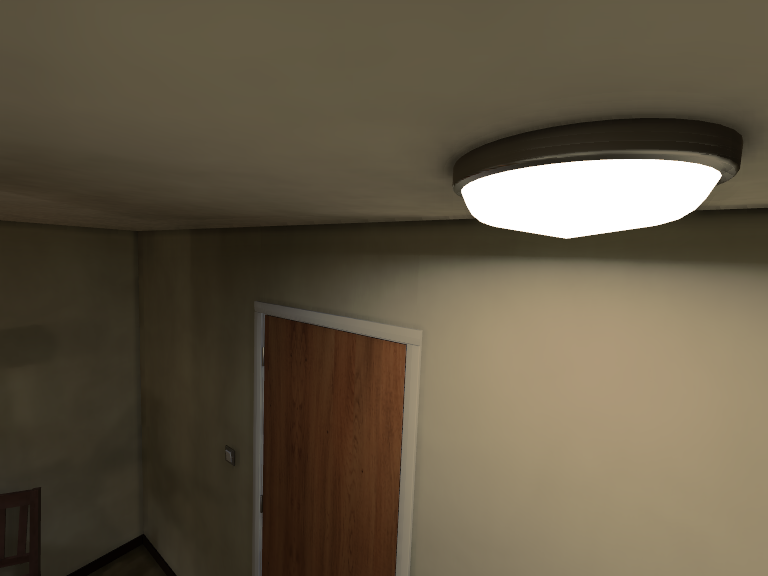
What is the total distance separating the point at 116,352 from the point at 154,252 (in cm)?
78.2

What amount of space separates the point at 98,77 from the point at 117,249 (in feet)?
8.66

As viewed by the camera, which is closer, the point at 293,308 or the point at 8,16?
the point at 8,16

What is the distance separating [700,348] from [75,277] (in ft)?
9.93

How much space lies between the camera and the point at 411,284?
1.10 m

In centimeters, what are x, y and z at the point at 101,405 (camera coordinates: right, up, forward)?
(-195.5, -81.3, 233.0)

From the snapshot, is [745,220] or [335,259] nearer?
[745,220]

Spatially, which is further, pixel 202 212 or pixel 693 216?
pixel 202 212

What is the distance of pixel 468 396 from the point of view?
1.00 m

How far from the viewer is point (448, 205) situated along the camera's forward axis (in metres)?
0.76

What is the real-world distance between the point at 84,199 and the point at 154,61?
0.95m

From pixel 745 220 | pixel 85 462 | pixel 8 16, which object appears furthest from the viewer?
pixel 85 462

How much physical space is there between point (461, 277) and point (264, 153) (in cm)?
70.3

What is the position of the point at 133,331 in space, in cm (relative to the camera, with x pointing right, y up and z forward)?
(-182.0, -31.6, 244.7)

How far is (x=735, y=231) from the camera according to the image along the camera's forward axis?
0.66 metres

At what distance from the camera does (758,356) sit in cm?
65.3

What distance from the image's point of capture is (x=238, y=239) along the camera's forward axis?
5.495 ft

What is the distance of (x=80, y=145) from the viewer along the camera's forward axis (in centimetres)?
42.7

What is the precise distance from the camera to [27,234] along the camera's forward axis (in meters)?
1.98

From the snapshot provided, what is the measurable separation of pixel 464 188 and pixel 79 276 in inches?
106.76

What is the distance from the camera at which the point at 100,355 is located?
230.3 cm

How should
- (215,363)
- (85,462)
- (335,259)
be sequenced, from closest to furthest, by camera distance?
(335,259) < (215,363) < (85,462)

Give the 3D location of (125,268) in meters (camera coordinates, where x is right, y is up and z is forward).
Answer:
(-1.824, 0.138, 2.377)
